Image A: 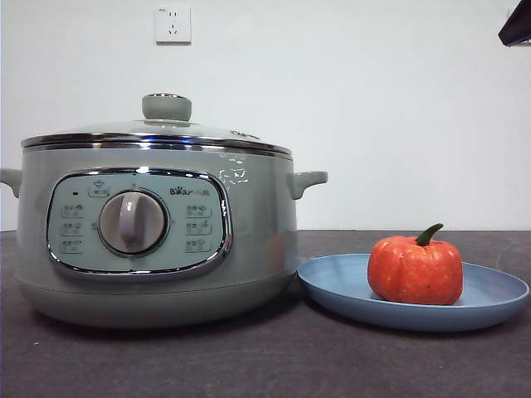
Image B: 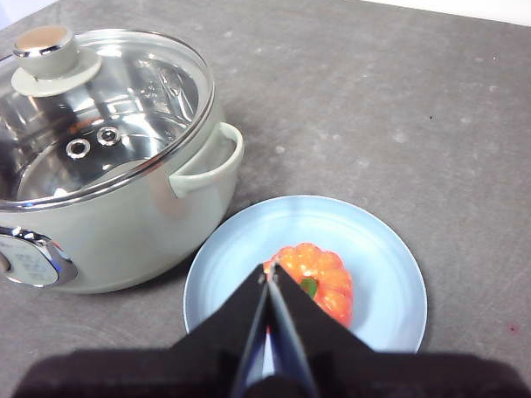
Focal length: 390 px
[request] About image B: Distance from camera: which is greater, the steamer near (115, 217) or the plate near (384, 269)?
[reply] The plate.
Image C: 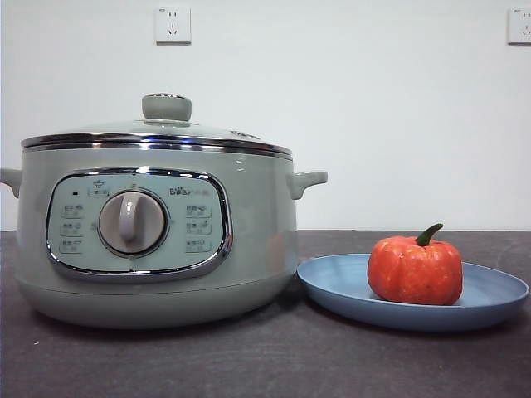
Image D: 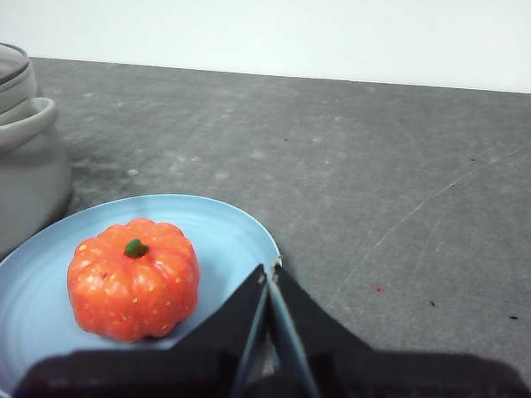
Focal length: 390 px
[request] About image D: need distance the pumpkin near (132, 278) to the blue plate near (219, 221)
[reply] 12.4 centimetres.
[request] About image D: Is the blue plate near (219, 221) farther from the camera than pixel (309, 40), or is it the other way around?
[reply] Pixel (309, 40).
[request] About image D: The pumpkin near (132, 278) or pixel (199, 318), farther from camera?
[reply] Pixel (199, 318).
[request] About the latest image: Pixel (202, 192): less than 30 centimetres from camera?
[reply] No.
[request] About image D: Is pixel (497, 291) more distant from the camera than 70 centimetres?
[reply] No.
